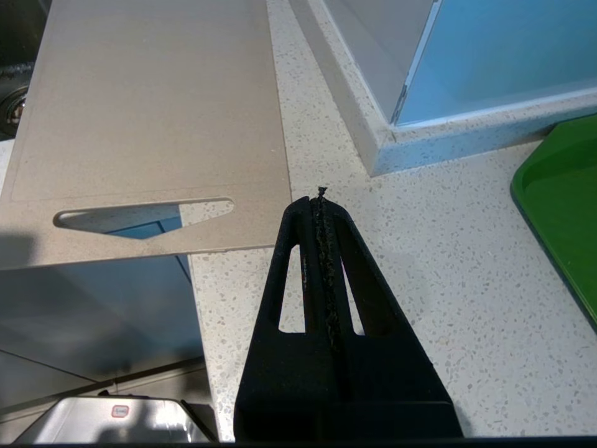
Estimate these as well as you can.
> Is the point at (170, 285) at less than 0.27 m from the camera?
no
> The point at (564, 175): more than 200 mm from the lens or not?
yes
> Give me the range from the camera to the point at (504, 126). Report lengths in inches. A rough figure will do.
14 in from the camera.
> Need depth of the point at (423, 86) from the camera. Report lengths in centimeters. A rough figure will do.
Looks like 30 cm.
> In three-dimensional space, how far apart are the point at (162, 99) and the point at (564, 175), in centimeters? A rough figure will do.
About 38 cm.
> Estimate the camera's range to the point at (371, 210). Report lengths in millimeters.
About 343 mm from the camera.
